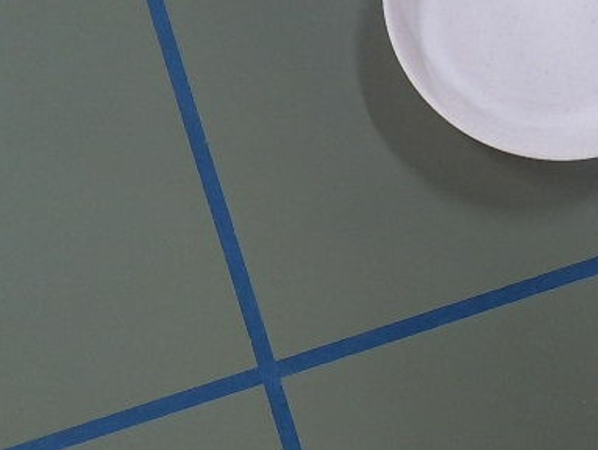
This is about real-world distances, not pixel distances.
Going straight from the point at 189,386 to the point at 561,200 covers 24.5 cm.
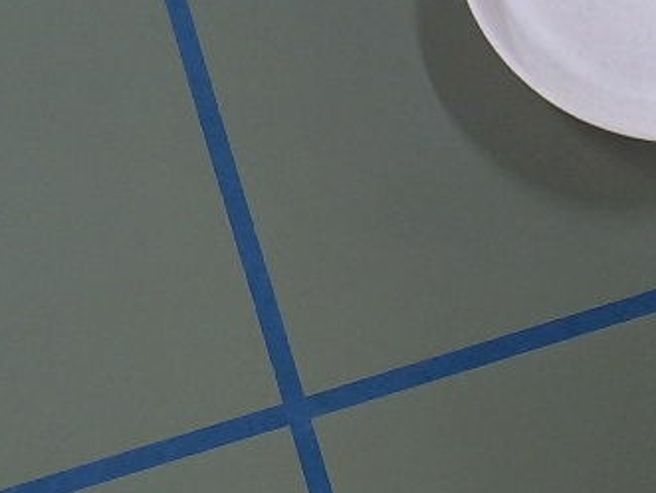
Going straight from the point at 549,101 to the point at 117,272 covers 21.0 cm.
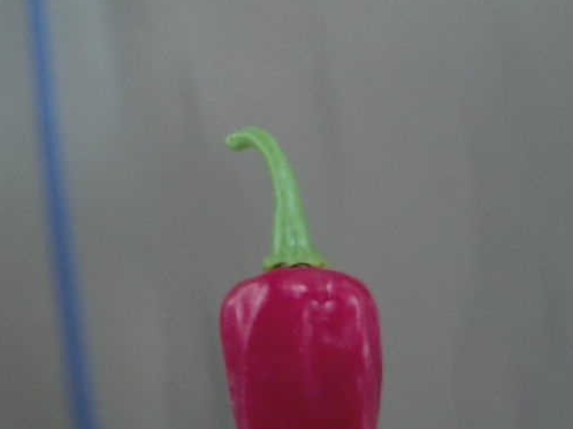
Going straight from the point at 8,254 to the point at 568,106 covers 27.3 cm.
